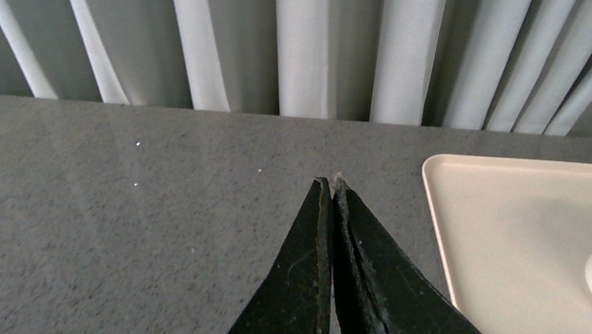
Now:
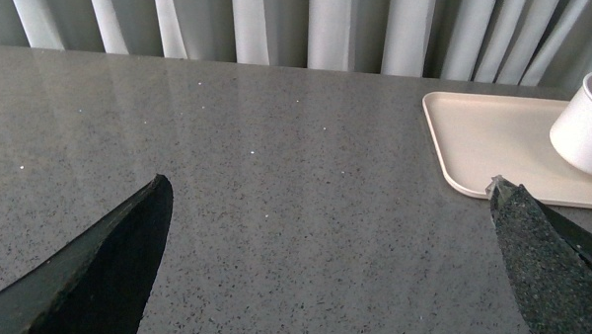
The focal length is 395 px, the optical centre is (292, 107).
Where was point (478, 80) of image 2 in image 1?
[491, 128]
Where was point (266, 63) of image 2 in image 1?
[227, 110]
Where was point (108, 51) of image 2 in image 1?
[35, 96]
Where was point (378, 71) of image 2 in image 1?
[366, 118]
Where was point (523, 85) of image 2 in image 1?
[549, 135]
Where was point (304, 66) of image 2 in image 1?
[274, 113]
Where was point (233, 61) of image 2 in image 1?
[186, 108]
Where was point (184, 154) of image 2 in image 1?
[91, 271]
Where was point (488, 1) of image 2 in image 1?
[508, 36]
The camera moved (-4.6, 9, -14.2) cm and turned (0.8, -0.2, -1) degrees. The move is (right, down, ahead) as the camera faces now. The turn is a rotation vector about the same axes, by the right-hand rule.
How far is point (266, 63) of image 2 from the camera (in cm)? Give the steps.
In image 1: (227, 110)
Lens distortion: small
Corrected for the turn = (227, 110) rotated by (-0.8, 0.2, 1) degrees = (228, 114)
Parallax in y = 114 - 63 = 51 px
Pixels from centre = 114 - 107 = 7 px
Depth = (focal length * move down - pixels from centre * move ahead) / parallax = (395 * 9 - 7 * (-14.2)) / 51 = (3555 - (-99.4)) / 51 = 3654.4 / 51 = 71.7 cm
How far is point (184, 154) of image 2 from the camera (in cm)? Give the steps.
In image 1: (91, 271)
Lens distortion: small
Corrected for the turn = (91, 271) rotated by (-0.8, 0.2, 1) degrees = (89, 274)
Parallax in y = 274 - 154 = 120 px
Pixels from centre = 274 - 107 = 167 px
Depth = (focal length * move down - pixels from centre * move ahead) / parallax = (395 * 9 - 167 * (-14.2)) / 120 = (3555 - (-2371.4)) / 120 = 5926.4 / 120 = 49.4 cm
